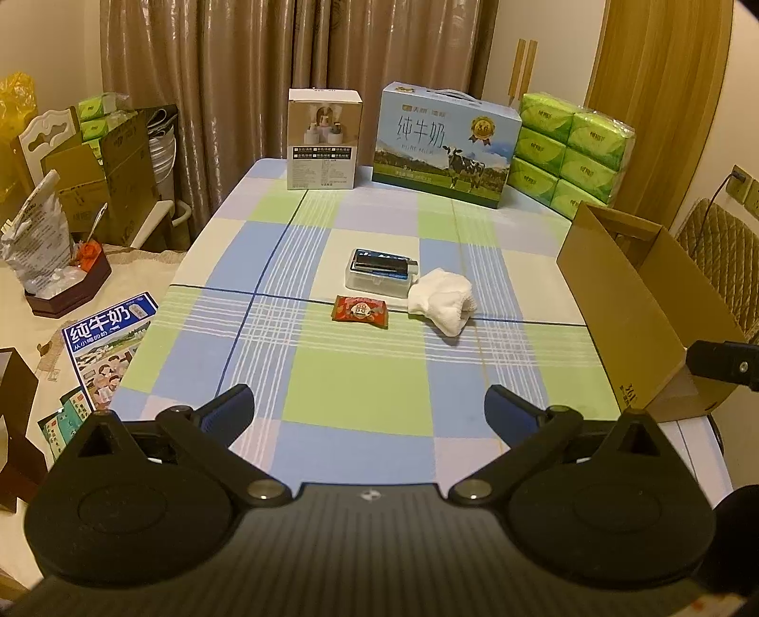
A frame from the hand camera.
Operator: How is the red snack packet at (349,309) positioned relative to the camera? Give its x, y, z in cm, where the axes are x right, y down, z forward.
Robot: [-2.6, 0.9, 42.8]
